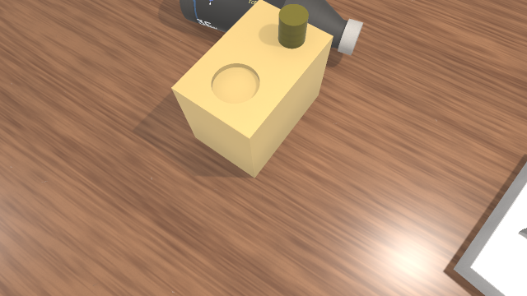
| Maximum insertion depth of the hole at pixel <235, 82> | 0.004 meters |
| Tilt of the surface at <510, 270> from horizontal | 0 deg |
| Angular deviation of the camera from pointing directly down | 24 deg |
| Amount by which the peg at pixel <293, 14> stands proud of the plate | 0.022 meters |
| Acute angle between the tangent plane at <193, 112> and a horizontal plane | 90 deg |
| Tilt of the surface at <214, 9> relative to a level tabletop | 67 deg |
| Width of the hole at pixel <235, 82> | 0.034 meters |
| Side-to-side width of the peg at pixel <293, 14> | 0.020 meters |
